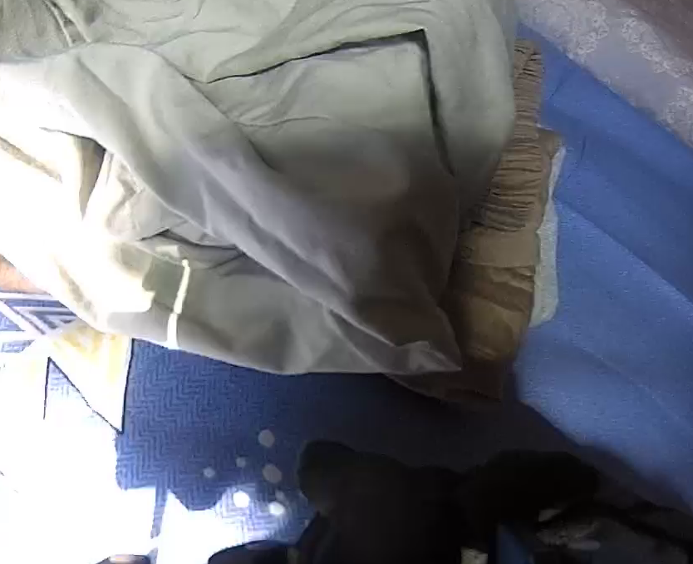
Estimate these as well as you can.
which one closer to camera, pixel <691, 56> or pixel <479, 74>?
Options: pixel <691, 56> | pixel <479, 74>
pixel <479, 74>

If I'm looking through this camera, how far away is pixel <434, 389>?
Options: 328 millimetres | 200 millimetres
200 millimetres

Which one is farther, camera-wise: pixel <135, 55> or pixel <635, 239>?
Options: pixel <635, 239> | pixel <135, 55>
pixel <635, 239>

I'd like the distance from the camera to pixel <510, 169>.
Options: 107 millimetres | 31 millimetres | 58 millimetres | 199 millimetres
199 millimetres

